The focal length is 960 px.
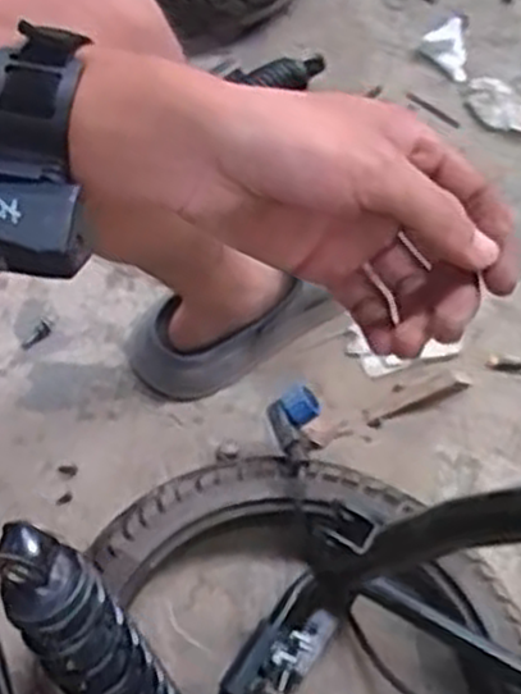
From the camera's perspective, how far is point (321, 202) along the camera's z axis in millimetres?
362

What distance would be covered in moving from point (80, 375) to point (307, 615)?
0.910 feet

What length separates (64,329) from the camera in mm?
851

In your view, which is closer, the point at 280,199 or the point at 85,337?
the point at 280,199

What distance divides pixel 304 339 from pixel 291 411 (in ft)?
0.379

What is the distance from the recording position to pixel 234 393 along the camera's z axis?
84.9cm

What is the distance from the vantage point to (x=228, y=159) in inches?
14.41

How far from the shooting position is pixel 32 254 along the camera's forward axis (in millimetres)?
363

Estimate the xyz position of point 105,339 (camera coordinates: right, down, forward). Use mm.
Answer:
(-140, -6, 854)

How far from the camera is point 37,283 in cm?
86.3

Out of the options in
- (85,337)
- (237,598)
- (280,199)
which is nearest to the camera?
(280,199)

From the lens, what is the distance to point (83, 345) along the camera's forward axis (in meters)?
0.850

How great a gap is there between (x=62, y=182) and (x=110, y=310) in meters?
0.500

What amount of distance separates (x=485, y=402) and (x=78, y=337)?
371mm

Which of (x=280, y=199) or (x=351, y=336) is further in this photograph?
(x=351, y=336)

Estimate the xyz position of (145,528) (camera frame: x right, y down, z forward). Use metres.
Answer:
(-0.088, 0.136, 0.722)

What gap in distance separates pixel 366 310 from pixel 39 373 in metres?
0.478

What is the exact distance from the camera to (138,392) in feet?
2.751

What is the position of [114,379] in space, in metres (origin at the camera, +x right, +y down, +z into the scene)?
(-0.130, 0.029, 0.844)

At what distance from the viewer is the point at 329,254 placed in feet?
1.353

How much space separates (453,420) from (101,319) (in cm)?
32.5

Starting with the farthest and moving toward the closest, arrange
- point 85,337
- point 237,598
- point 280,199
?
point 85,337 → point 237,598 → point 280,199
